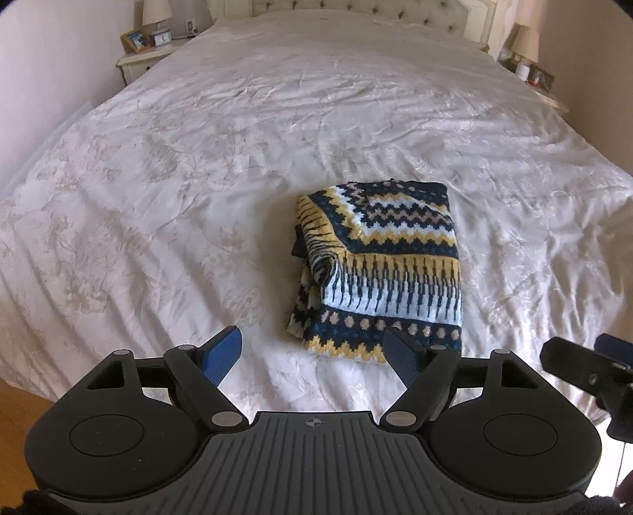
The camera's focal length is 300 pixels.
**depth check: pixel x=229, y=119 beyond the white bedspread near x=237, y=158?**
yep

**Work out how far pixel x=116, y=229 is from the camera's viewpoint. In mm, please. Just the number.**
312

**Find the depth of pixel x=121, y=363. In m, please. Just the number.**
0.078

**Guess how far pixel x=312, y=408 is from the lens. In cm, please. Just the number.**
23.8

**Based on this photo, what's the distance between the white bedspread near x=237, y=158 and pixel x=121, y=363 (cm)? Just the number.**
38.3

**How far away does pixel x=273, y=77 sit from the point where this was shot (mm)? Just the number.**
604

